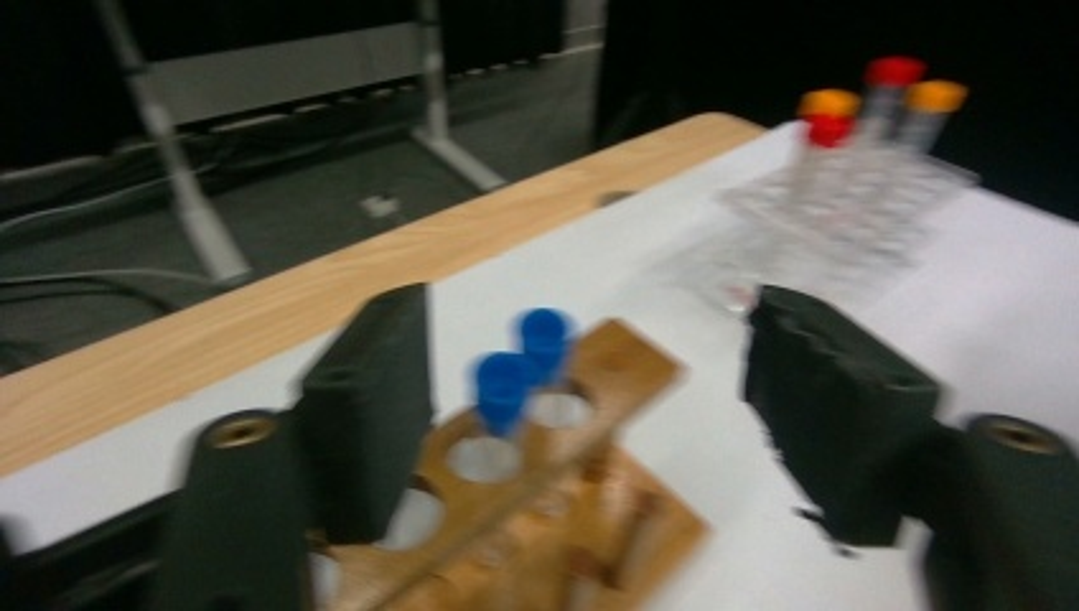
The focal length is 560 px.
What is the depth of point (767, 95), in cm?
120.8
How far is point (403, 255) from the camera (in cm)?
41.3
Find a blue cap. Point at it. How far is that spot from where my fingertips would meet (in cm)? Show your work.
Where the fingertips would meet: at (586, 343), depth ~ 11.4 cm
Blue cap: at (505, 372), depth ~ 14.2 cm
Ahead = object depth - fingertip depth = 14.2 - 11.4 = 2.8 cm
Right of the fingertips ~ -1.8 cm
Down from the fingertips ~ 1.0 cm
Total distance = sqrt(ahead**2 + right**2 + down**2) = sqrt(2.8**2 + (-1.8)**2 + 1.0**2) = 3.5 cm
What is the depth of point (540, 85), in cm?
232.4
